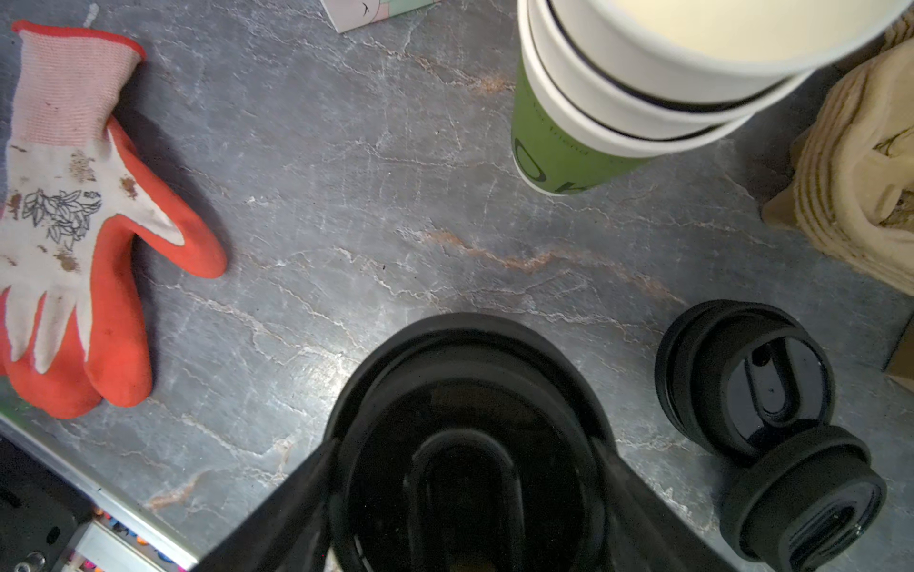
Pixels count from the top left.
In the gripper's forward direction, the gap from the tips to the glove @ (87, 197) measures 4.9 in.
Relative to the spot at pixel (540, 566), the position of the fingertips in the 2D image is higher.
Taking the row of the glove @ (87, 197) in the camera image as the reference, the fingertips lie below it.
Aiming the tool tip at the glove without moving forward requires 8.8 in to the left and 1.7 in up.
